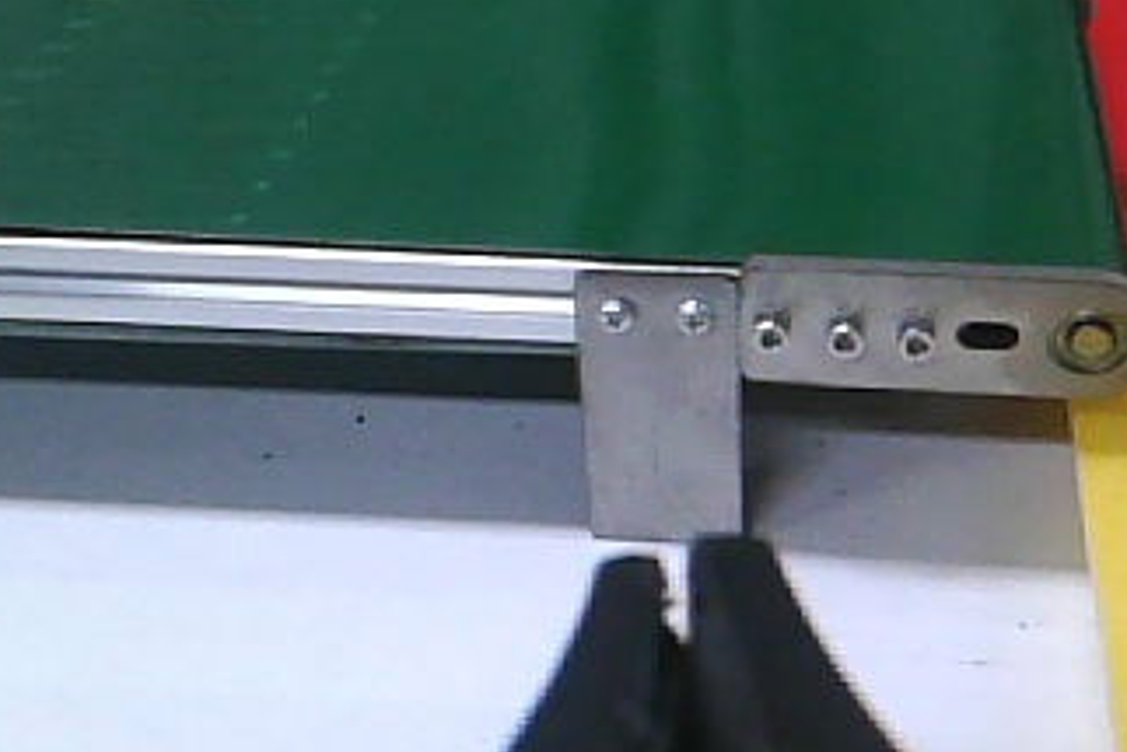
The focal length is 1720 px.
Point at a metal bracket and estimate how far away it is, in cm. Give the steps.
Position in the image: (659, 337)
Opposite edges: (586, 407), (740, 401)
Apparent span = sqrt((740 - 586)^2 + (407 - 401)^2) = 154 px
Actual span ≈ 3.2 cm
Depth = focal length * actual span / apparent span = 1720 * 3.2 / 154 = 35.7 cm
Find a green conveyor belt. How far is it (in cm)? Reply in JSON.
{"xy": [442, 103], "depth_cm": 40.3}
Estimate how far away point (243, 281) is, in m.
0.353
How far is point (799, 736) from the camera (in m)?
0.087
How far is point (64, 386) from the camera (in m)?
0.431
